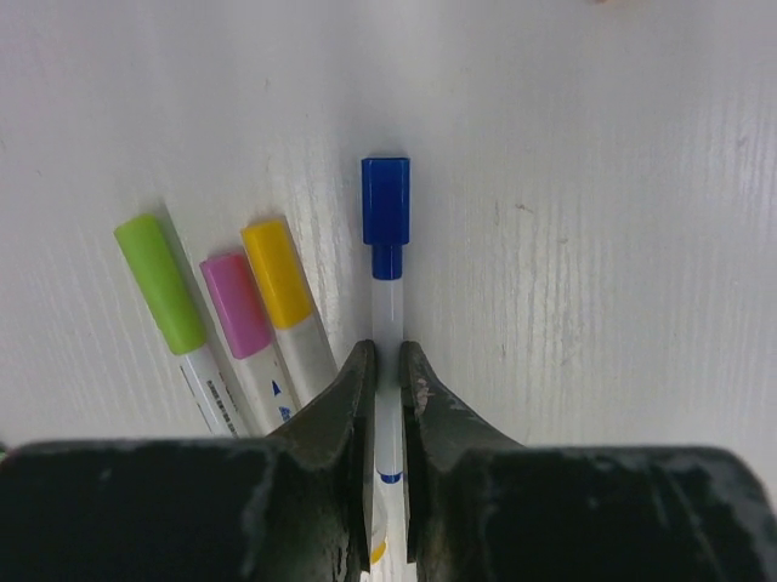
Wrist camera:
How far does the camera sit from the white marker at (x=247, y=327)? Measure in centimeters. Reply in plain English. I'd estimate 14.1 centimeters.
What's your best estimate of how long the blue cap at (x=384, y=175) is? Measure in centimeters. Reply in plain English. Around 3.3 centimeters, longest side.
Guess how far the blue cap at (x=384, y=175) is from the lens. Measure in centimeters. Reply in plain English. Depth: 12.5 centimeters.
How much is the width of the blue cap at (x=384, y=175)? Measure in centimeters. Reply in plain English. It measures about 1.2 centimeters.
